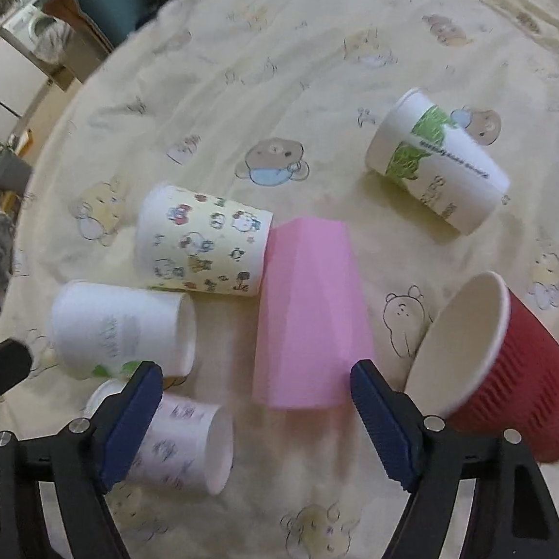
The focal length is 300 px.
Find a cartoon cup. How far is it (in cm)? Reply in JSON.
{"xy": [203, 241], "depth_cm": 16.2}
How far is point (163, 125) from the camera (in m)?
0.26
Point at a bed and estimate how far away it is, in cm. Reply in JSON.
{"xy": [317, 62], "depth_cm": 23.4}
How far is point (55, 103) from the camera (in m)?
1.46
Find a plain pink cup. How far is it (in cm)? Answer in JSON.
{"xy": [310, 318], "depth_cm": 13.8}
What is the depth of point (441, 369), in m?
0.12
